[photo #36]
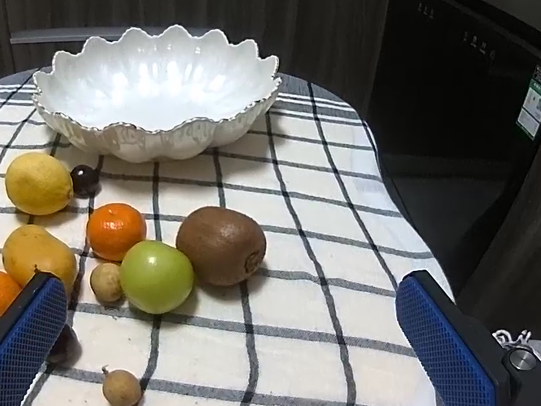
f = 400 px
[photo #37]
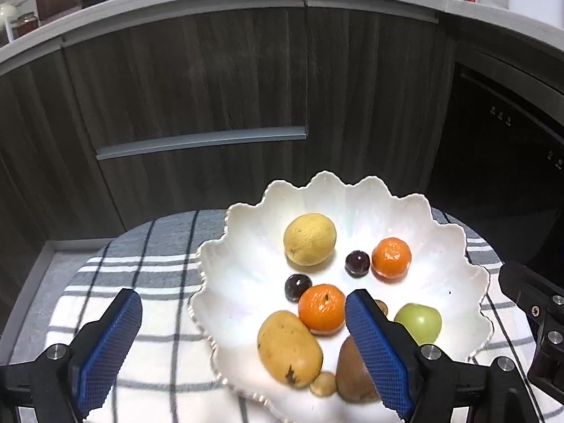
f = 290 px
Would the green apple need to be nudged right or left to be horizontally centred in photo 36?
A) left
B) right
B
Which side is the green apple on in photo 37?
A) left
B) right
B
